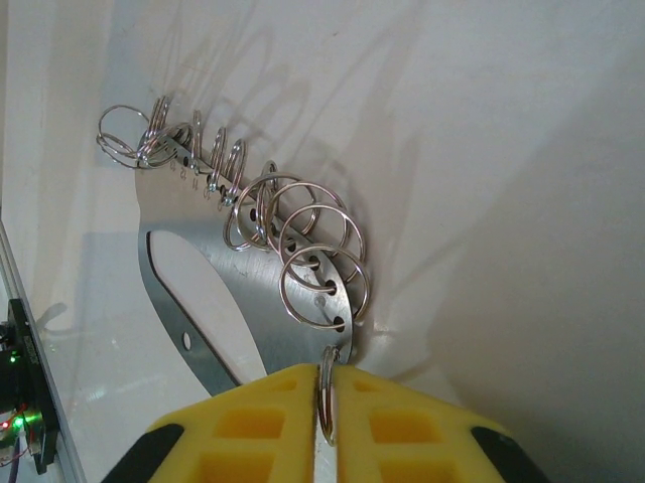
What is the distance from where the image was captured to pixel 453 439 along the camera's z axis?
0.061 meters

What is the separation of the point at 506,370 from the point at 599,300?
21mm

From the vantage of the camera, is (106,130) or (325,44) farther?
(106,130)

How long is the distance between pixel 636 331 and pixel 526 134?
37 mm

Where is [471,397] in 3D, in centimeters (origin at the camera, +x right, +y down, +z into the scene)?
(3.1, 3.2, 8.0)

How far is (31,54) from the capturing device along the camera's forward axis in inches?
14.81

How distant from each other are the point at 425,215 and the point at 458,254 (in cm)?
1.1

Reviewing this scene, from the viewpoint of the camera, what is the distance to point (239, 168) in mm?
135

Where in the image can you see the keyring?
(288, 293)

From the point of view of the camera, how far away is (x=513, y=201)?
0.242 ft

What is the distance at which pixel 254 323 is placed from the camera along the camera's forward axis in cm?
13.2

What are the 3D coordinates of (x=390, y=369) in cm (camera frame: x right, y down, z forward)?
(1.7, 3.1, 9.4)

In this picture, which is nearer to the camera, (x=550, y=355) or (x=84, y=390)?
(x=550, y=355)

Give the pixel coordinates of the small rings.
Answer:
(311, 252)

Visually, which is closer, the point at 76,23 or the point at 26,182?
the point at 76,23

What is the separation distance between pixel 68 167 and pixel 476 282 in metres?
0.314

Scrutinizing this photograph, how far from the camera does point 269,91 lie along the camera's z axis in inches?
4.84

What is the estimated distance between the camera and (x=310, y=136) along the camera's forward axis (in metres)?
0.111

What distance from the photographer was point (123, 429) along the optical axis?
0.226m
